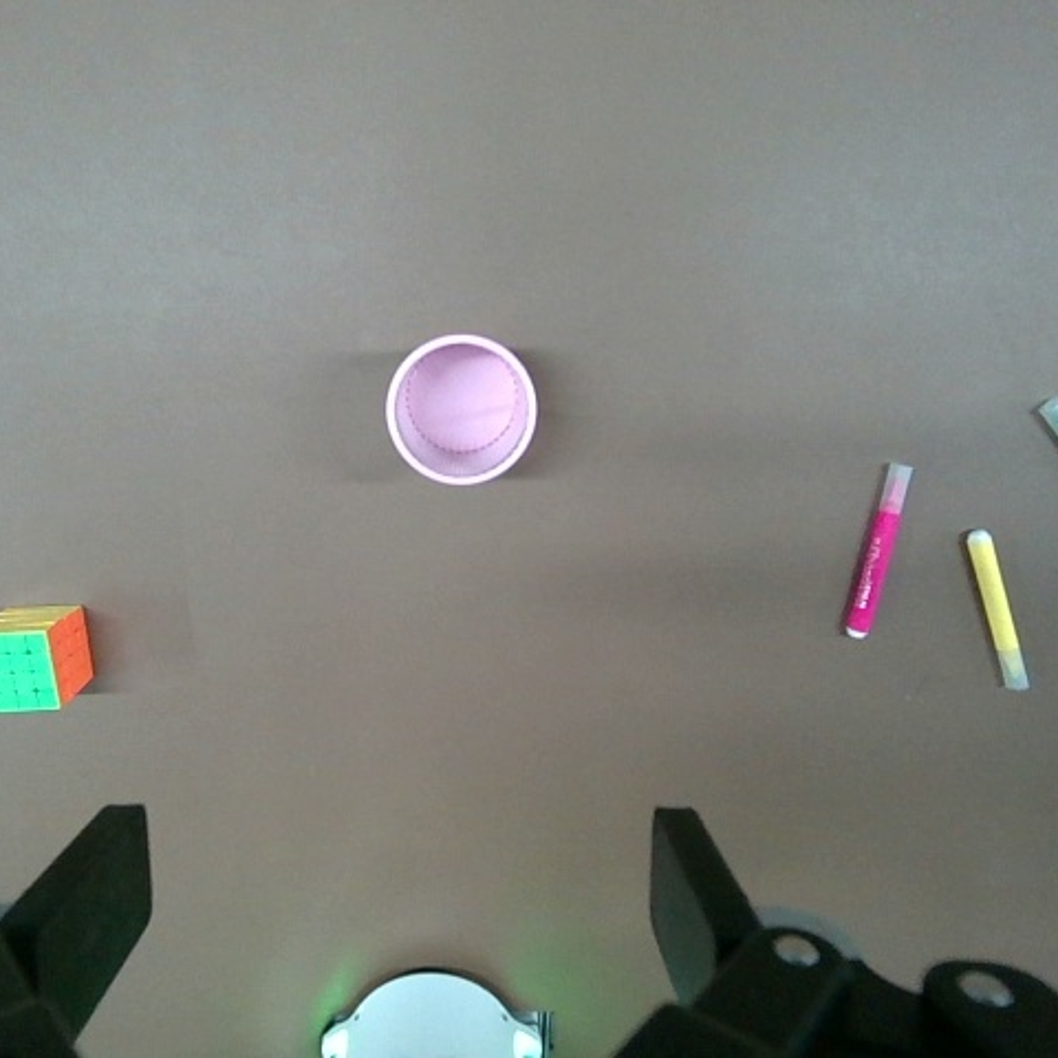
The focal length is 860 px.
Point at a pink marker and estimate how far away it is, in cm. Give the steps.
Pixel: (884, 527)
Opposite edges: (855, 635), (902, 465)
Size in pixels = √((902 - 855)² + (635 - 465)²) = 176 px
Actual size ≈ 12.9 cm
Depth = focal length × actual size / size in pixels = 860 × 12.9 / 176 = 63.0 cm
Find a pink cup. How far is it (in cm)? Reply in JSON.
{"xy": [459, 395], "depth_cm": 59.6}
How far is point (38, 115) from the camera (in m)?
0.563
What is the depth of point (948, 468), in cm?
61.5
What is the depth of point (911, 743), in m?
0.663
